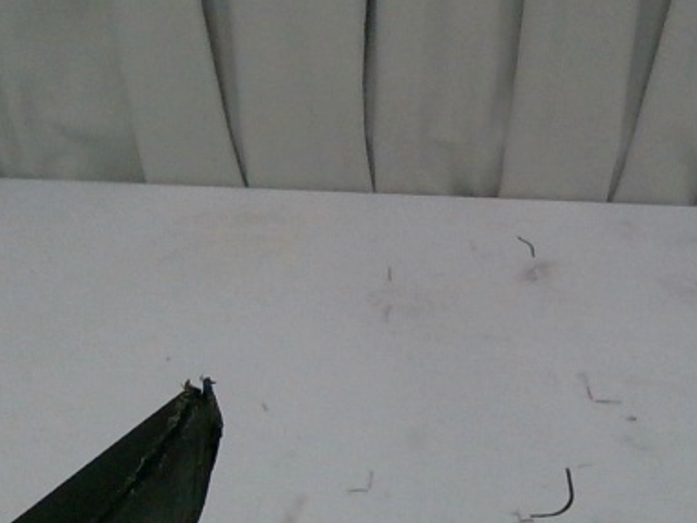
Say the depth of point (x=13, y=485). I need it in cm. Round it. 43 cm.
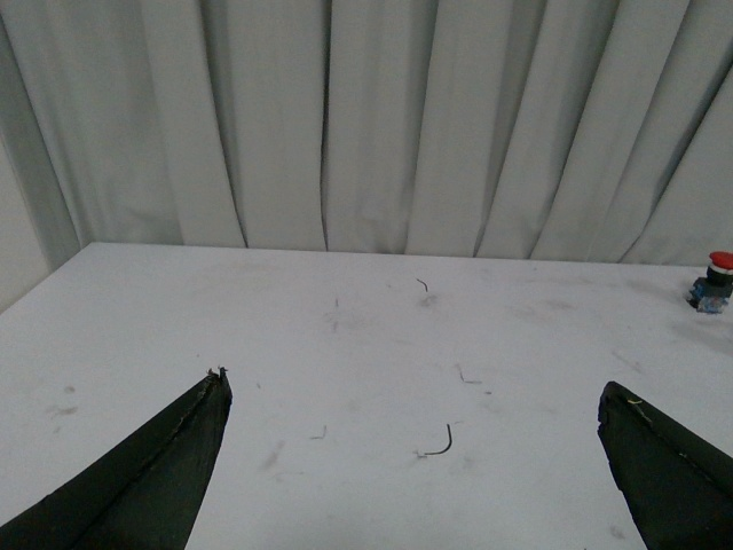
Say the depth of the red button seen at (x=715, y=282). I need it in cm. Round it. 58 cm.
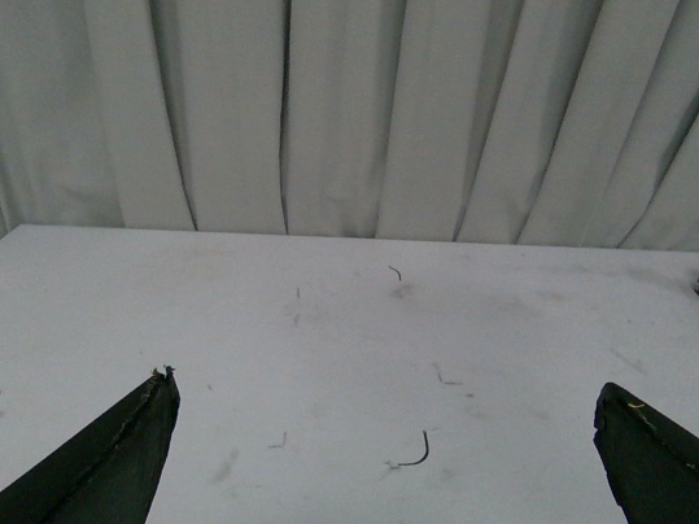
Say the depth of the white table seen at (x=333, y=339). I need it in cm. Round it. 52 cm.
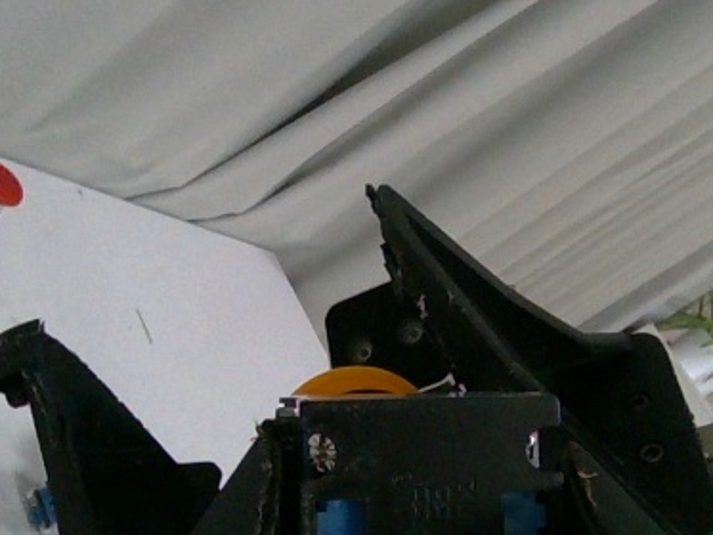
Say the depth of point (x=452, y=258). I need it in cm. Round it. 18 cm.
